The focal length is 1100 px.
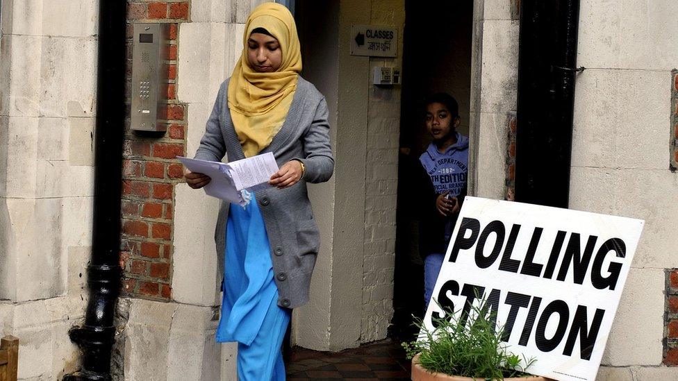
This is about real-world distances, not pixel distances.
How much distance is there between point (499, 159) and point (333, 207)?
2081 millimetres

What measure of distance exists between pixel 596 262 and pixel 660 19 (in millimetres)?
1406

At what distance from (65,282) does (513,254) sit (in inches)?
111

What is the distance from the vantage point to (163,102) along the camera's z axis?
5.80m

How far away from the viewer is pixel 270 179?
4.36 meters

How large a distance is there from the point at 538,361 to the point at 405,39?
18.9 feet

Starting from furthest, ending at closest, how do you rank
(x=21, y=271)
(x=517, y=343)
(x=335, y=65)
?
(x=335, y=65) → (x=21, y=271) → (x=517, y=343)

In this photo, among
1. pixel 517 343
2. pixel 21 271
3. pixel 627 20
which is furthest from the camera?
pixel 21 271

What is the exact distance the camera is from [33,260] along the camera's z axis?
5.88 meters

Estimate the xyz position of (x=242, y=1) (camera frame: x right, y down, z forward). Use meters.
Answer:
(-0.49, -0.96, 5.61)

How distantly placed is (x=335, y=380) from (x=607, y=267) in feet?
8.99

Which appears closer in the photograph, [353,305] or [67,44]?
[67,44]

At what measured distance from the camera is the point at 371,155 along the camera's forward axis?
7246 millimetres

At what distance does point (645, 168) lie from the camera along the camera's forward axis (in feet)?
16.2

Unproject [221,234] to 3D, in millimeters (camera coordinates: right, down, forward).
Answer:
(-517, 193, 4859)

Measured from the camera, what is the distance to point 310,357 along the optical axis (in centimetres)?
699

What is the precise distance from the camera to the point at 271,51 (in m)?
4.65

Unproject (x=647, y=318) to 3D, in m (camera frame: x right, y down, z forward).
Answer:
(1.40, 0.58, 4.99)

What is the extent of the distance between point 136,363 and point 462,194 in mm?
2036

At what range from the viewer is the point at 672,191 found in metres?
4.95

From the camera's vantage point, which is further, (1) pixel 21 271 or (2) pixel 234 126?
(1) pixel 21 271

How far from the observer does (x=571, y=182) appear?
496cm

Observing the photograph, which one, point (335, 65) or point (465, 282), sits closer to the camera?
point (465, 282)
